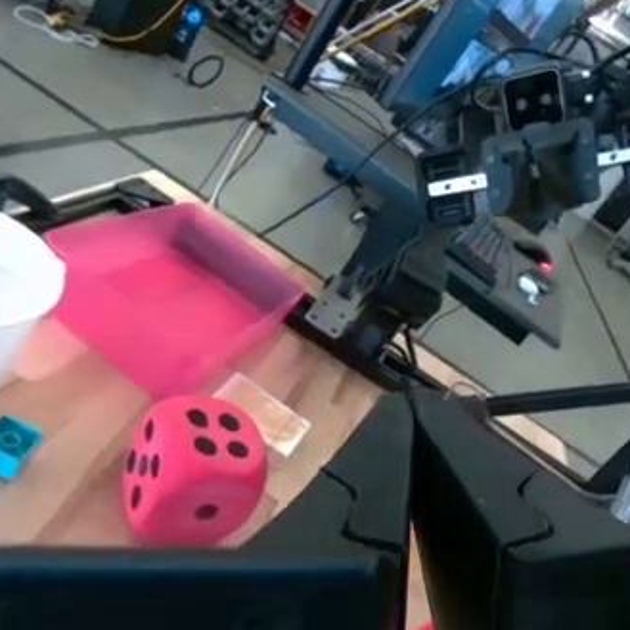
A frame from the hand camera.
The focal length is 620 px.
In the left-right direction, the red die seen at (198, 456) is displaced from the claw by 4.5 inches to the left.
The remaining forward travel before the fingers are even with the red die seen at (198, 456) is 10.2 inches.
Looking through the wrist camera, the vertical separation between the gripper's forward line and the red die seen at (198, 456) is 7.1 inches down.
